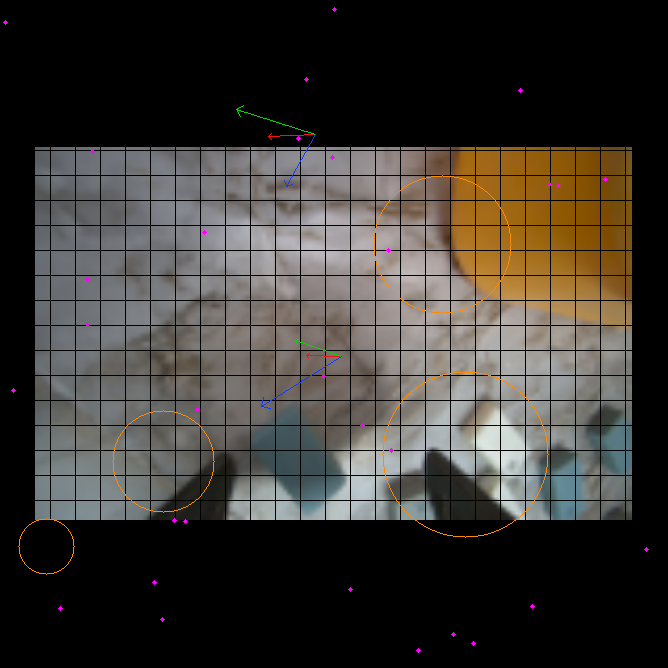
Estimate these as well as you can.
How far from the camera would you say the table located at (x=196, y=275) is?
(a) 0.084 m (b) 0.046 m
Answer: a
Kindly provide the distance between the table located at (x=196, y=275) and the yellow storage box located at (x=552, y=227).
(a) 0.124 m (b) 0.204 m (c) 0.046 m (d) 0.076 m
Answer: a
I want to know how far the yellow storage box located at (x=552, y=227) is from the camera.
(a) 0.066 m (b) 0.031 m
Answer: a
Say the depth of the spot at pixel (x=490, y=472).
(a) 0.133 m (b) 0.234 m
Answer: a
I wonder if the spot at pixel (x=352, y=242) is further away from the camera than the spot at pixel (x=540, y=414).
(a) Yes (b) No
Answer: b
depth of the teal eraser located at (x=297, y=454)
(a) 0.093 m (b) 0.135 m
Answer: a
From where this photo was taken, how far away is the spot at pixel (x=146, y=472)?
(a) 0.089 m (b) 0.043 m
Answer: a
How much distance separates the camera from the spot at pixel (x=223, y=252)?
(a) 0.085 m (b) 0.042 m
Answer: a
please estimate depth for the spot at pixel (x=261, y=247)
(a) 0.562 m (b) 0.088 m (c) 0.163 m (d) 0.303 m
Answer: b
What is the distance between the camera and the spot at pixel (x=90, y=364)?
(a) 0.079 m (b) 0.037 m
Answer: a
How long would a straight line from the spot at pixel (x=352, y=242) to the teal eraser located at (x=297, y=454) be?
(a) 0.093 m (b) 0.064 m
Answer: a
